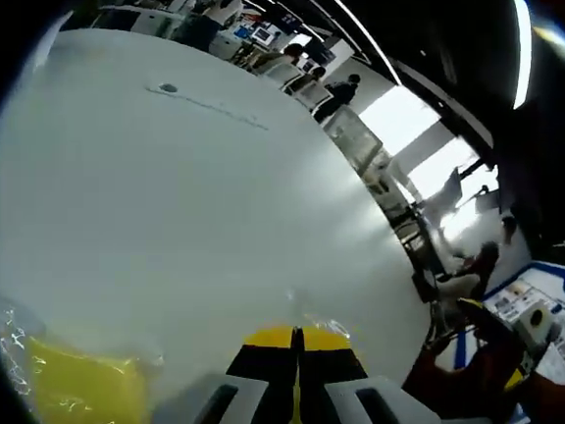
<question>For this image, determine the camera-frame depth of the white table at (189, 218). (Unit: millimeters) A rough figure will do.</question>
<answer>184 mm</answer>
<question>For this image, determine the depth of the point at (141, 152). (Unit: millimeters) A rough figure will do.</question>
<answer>186 mm</answer>
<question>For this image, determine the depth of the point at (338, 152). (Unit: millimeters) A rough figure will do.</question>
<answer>771 mm</answer>
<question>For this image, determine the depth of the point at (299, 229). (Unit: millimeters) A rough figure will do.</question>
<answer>286 mm</answer>
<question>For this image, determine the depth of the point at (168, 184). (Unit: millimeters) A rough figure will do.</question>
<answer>189 mm</answer>
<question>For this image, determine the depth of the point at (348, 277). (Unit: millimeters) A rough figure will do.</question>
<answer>291 mm</answer>
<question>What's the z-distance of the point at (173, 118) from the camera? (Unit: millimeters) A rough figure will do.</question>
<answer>255 mm</answer>
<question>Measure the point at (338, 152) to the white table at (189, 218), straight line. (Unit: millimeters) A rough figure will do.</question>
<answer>704 mm</answer>
